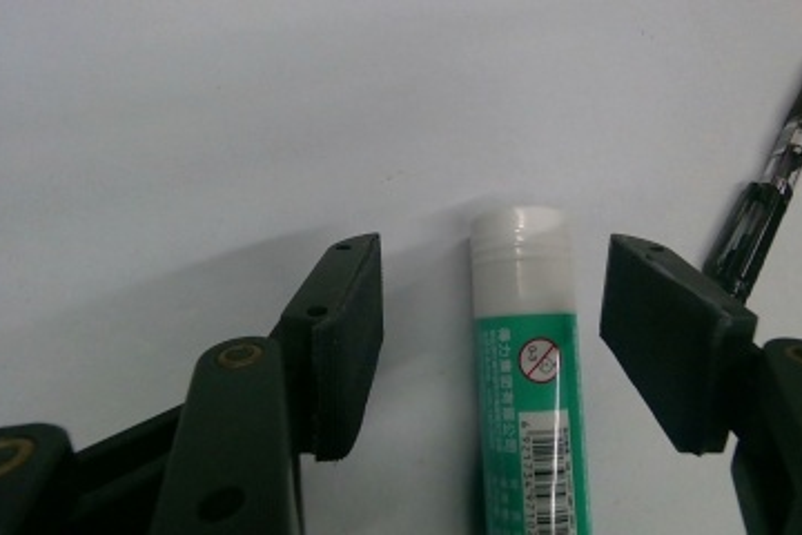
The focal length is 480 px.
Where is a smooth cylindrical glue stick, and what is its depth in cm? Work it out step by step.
Position in the image: (522, 261)
Endpoints: (481, 375), (578, 369)
Size in the image = sqrt((578 - 481)**2 + (375 - 369)**2) = 97 px
Actual size ~ 2.3 cm
Depth = focal length * actual size / size in the image = 480 * 2.3 / 97 = 11.4 cm
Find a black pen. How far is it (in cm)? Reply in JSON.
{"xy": [738, 255], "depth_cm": 15.8}
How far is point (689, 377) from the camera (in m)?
0.079
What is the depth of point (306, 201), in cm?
11.9
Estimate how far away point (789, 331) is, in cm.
17.0
